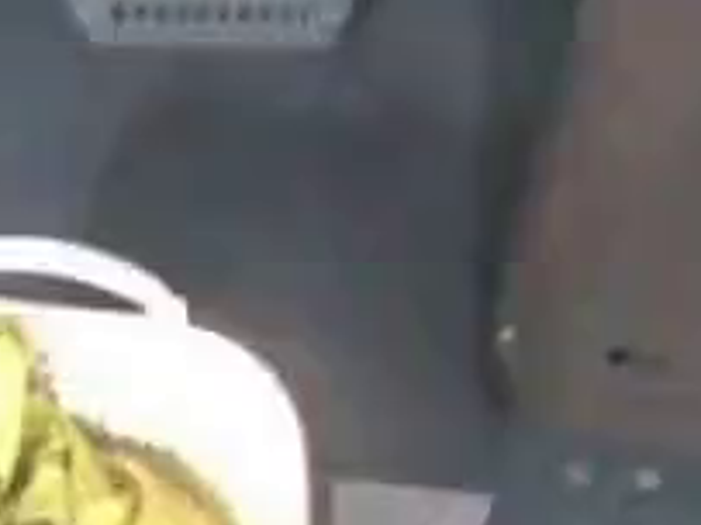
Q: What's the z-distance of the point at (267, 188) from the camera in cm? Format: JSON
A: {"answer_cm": 84.1}
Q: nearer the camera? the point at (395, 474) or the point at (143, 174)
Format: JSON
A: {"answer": "point at (395, 474)"}
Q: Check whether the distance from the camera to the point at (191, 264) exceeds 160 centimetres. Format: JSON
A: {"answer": false}
